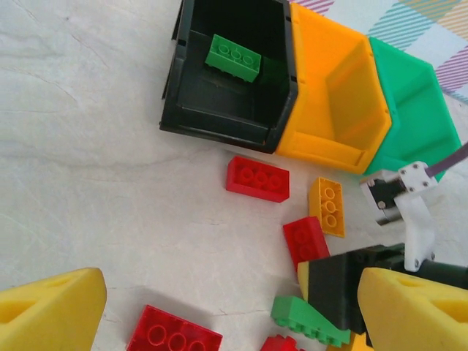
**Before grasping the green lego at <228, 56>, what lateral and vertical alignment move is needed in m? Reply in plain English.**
To face the green lego at <228, 56> head-on, the hand should translate 0.002 metres to the left and 0.051 metres up.

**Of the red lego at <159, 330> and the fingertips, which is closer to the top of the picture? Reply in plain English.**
The fingertips are closer to the top edge than the red lego at <159, 330>.

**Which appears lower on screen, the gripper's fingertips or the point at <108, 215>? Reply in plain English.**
The gripper's fingertips are lower in the photo.

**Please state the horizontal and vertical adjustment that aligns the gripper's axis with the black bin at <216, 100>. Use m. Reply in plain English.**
You point straight at the black bin at <216, 100> after moving 0.015 metres to the left and 0.005 metres up.

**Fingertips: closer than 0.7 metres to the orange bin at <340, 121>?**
Yep.

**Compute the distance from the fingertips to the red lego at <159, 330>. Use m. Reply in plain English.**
From the fingertips, the distance to the red lego at <159, 330> comes to 0.149 metres.

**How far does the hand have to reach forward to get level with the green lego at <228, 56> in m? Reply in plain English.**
In the gripper's forward direction, the gap from the tips to the green lego at <228, 56> measures 0.309 metres.

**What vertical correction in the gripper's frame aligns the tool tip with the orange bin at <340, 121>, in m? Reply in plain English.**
The up/down move of the end effector in its own frame that lines it up with the orange bin at <340, 121> is 0.029 metres down.

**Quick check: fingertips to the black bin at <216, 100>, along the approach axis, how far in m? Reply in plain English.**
Only counting the approach direction, the black bin at <216, 100> is forward of the fingertip plane by 0.272 metres.

